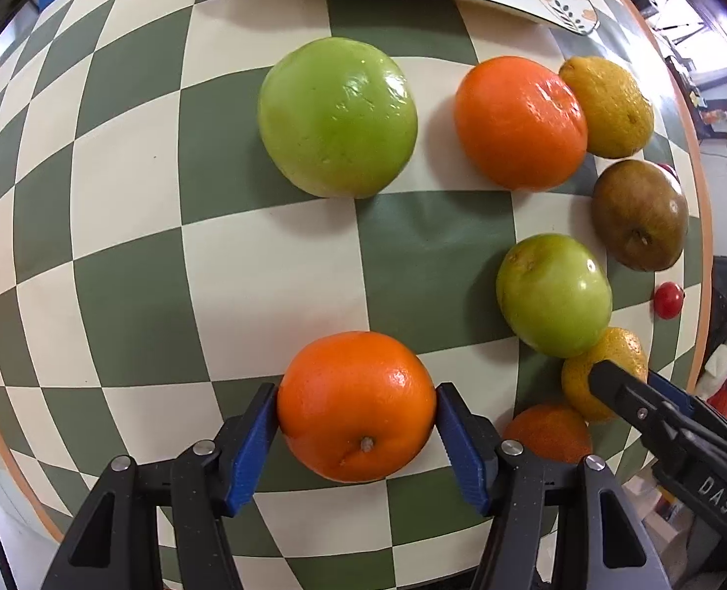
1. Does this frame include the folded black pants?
Nope.
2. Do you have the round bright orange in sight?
Yep.
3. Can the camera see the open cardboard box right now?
Nope.
